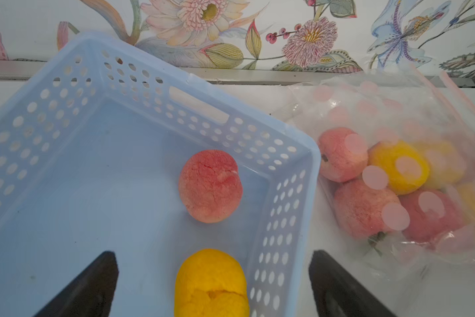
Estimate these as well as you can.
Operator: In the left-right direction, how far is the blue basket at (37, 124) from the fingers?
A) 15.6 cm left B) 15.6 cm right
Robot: A
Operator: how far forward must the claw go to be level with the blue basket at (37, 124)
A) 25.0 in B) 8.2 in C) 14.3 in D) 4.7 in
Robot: D
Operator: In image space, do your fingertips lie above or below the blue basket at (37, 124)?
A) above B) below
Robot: B
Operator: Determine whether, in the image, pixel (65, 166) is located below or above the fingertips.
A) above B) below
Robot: A
